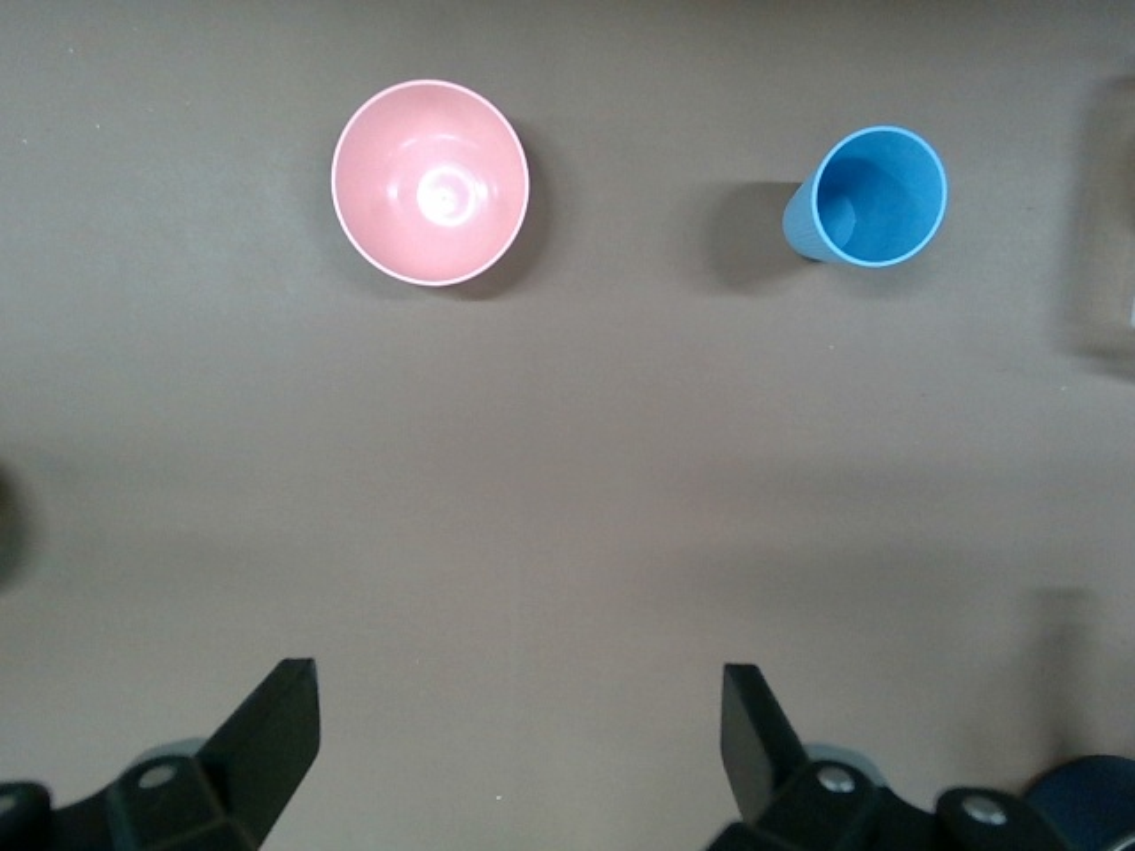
Suppose another picture is butted against this photo's left edge. Is the blue cup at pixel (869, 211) nearer that shared border than the opposite edge?
no
A person stands in front of the camera, facing it. Which of their hands, right or left, is nearer to the blue cup?
left
